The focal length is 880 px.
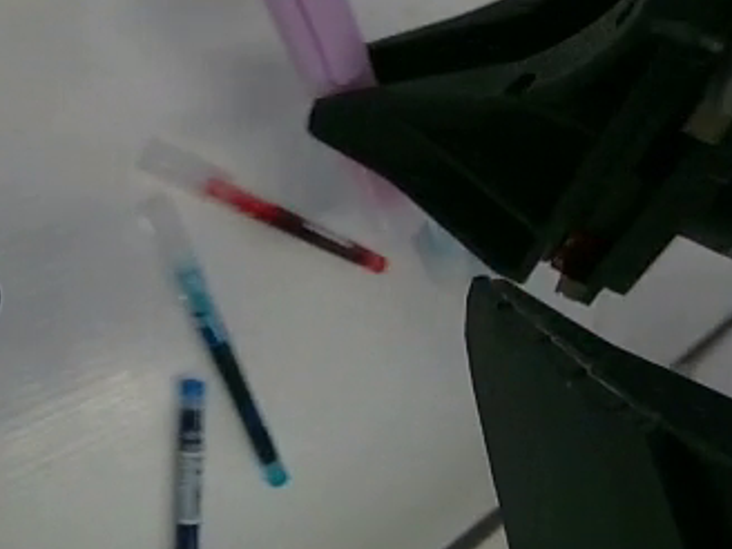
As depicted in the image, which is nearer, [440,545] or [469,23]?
[469,23]

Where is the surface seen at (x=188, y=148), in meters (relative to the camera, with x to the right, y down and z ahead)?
(-0.072, -0.051, 0.347)

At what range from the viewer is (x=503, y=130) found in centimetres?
23.0

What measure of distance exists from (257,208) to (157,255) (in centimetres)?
5.2

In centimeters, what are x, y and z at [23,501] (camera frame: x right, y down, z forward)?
(-12.4, 8.2, 31.2)

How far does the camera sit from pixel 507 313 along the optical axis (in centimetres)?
12.9

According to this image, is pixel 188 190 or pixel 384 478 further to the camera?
pixel 384 478

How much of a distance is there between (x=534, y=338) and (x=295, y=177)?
0.283 meters

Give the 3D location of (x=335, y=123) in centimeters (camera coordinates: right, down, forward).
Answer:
(-0.9, -4.5, 25.9)

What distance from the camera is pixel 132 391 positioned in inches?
13.39

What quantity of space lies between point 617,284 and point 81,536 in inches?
8.58

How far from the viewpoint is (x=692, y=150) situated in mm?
197

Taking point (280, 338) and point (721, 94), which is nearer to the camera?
point (721, 94)

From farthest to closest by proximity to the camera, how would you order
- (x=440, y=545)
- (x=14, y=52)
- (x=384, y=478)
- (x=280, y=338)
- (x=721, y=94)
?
(x=440, y=545), (x=384, y=478), (x=280, y=338), (x=14, y=52), (x=721, y=94)

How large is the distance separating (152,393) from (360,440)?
0.125 meters

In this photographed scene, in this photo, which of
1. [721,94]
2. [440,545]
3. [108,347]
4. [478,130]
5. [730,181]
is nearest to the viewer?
[721,94]

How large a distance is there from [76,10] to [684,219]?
0.716 ft

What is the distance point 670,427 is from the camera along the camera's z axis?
0.287ft

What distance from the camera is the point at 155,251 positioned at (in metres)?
0.341

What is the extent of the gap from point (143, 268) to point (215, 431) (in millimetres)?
80

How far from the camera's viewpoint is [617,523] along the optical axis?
0.093 metres

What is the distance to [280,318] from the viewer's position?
392 millimetres

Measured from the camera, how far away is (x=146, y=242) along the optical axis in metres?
0.338
